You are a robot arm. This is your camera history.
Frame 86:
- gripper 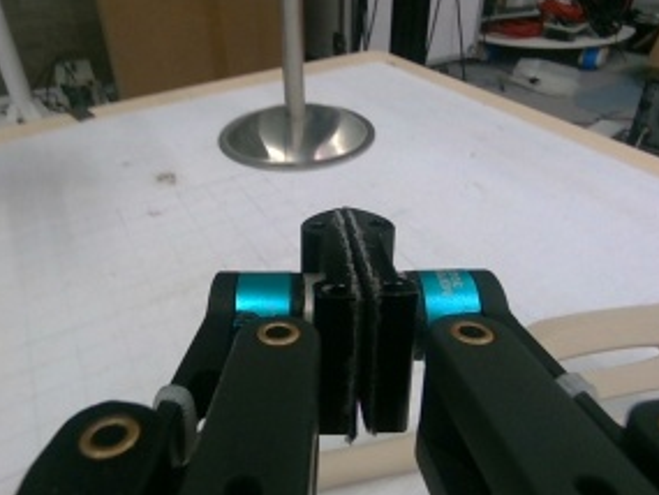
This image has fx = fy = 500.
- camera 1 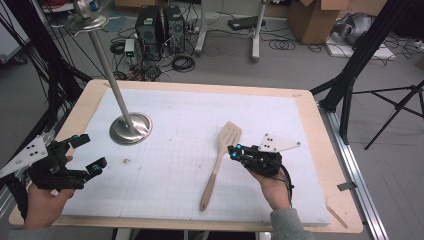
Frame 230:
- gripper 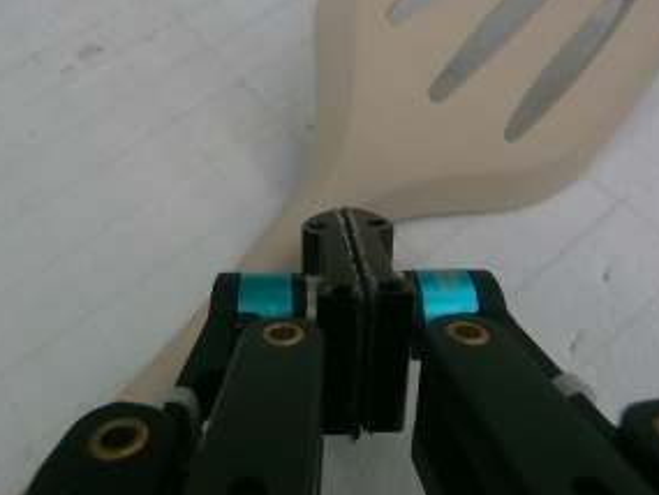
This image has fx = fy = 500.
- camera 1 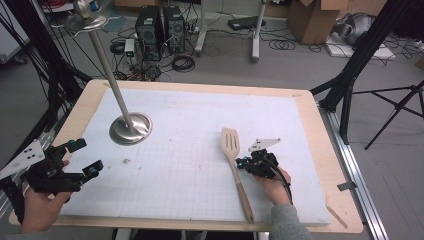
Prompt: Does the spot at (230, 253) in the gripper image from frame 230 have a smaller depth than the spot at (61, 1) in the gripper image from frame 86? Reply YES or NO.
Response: YES

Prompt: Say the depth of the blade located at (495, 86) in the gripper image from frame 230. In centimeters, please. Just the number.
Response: 12.6

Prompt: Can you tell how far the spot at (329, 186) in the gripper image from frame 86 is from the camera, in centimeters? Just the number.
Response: 39.9

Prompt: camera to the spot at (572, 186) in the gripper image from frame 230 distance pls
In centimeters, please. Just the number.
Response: 12.8

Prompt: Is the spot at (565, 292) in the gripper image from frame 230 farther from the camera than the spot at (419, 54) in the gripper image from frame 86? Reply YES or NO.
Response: NO

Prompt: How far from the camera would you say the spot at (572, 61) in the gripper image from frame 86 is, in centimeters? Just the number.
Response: 269.5

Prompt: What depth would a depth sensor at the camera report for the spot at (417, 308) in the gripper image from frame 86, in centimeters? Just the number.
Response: 7.4

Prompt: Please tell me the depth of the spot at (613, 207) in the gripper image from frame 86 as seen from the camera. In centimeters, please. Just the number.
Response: 37.0

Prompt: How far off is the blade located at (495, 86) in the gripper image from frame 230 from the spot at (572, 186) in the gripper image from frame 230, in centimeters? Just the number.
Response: 3.1

